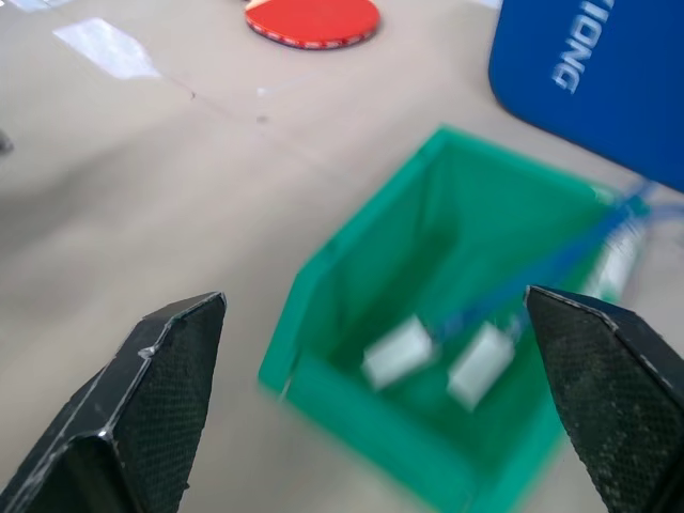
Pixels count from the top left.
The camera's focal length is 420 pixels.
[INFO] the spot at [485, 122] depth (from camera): 380 millimetres
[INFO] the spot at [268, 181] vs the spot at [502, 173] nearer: The spot at [502, 173]
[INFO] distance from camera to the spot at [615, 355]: 70 millimetres
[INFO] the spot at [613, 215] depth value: 219 millimetres
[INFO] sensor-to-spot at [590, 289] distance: 207 millimetres
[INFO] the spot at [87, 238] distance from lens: 284 millimetres
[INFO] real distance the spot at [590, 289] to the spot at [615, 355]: 159 millimetres
